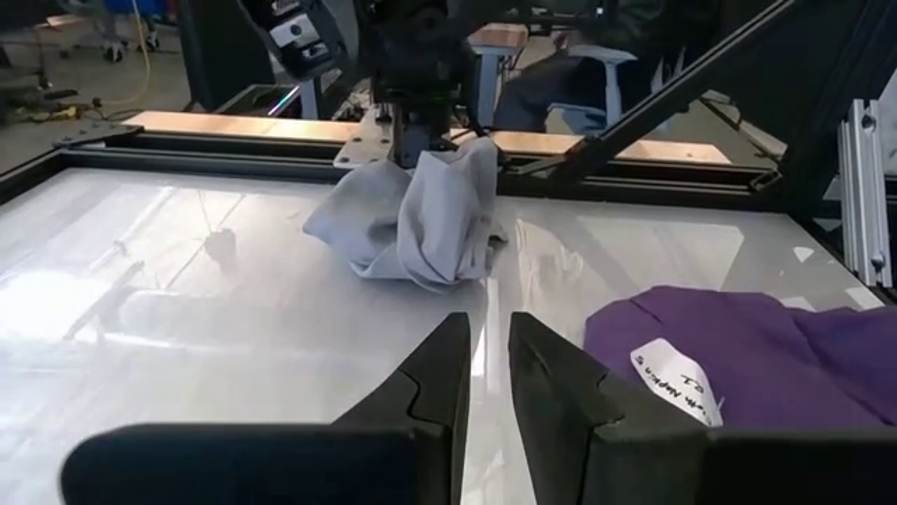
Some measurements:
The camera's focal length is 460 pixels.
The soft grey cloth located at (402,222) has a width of 4.5 inches.
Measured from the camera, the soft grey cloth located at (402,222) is 11.5 inches away.
